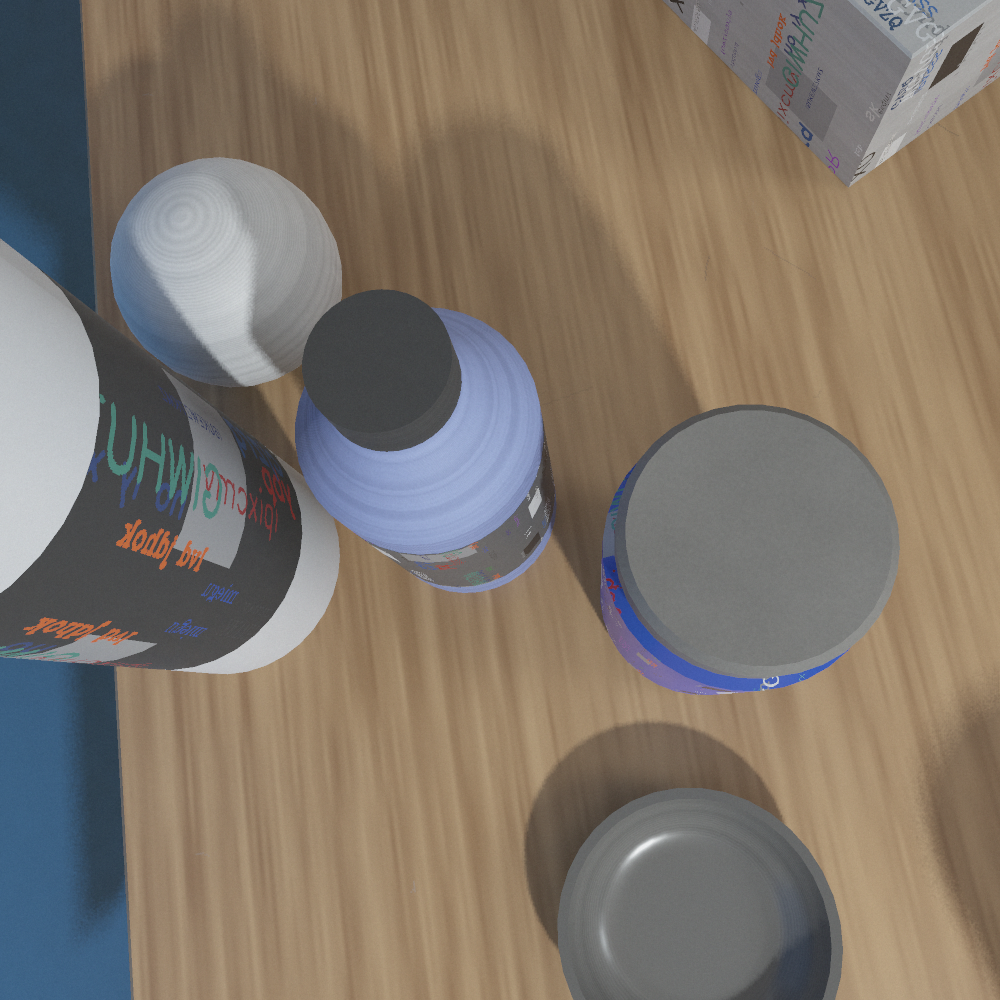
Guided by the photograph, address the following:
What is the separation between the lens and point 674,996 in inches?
10.04

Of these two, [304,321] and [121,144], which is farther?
[121,144]

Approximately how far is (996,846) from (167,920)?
0.831 feet

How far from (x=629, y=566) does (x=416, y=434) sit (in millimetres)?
51

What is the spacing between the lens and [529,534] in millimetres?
252

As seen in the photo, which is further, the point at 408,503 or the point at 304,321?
the point at 304,321

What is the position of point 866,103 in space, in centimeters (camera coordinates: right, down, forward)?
(11.4, -12.3, 27.4)

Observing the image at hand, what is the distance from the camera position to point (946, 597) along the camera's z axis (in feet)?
0.905

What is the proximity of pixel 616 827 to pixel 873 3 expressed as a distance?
0.815 ft

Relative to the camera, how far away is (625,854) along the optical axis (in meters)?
0.263

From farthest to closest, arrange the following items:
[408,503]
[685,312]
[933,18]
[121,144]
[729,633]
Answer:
[121,144] → [685,312] → [933,18] → [408,503] → [729,633]

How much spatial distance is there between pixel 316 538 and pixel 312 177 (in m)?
0.147

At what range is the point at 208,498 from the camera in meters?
0.197

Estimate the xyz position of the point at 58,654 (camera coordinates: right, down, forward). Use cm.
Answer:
(-9.5, 3.3, 19.0)

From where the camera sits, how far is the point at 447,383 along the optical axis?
171 millimetres

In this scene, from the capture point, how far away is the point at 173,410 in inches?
7.32

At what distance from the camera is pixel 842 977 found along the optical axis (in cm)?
25.5

